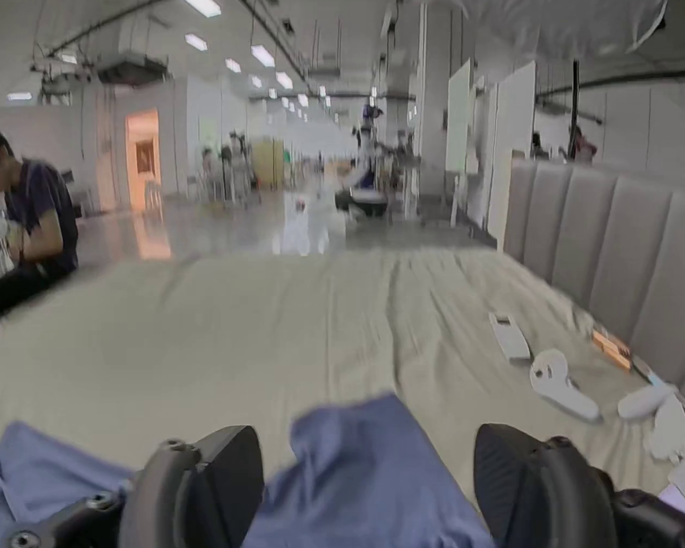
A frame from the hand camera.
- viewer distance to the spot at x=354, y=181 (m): 4.02
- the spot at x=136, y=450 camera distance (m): 0.29
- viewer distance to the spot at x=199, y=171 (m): 6.03
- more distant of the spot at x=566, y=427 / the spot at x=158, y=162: spot at x=158, y=162
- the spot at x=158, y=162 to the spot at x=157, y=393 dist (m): 7.50
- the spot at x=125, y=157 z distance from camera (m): 5.81
